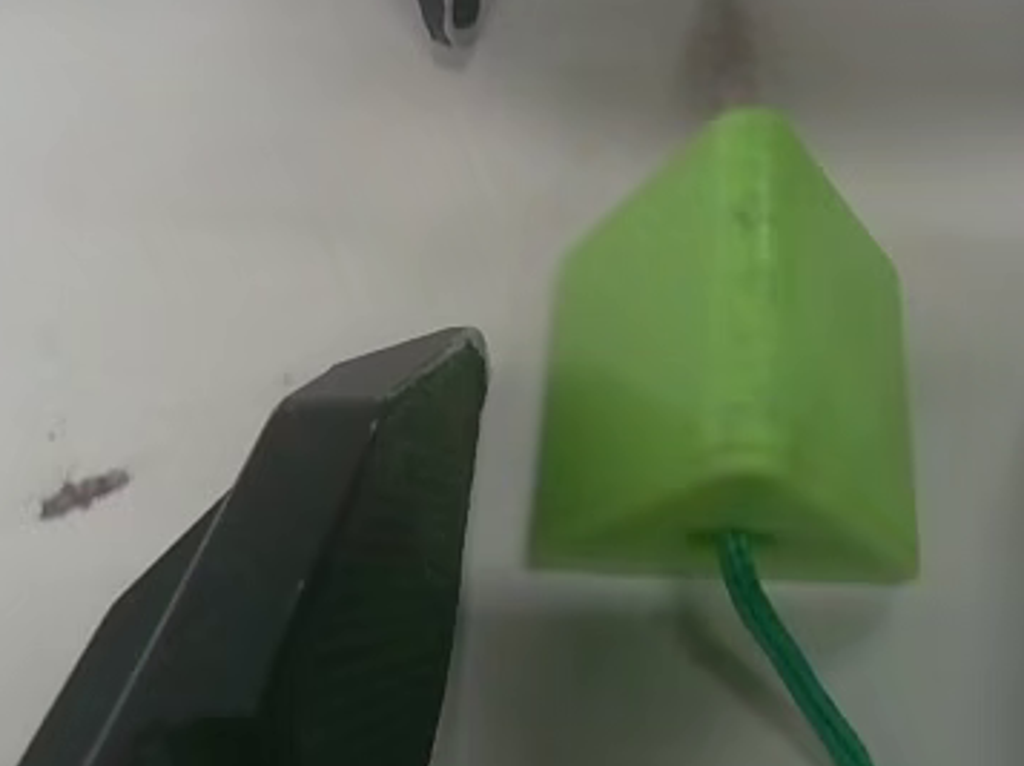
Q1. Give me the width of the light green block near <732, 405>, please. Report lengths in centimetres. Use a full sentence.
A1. Width-wise, the light green block near <732, 405> comes in at 3.1 centimetres.

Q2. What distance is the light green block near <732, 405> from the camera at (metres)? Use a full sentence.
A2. The light green block near <732, 405> sits 0.076 metres from the camera.

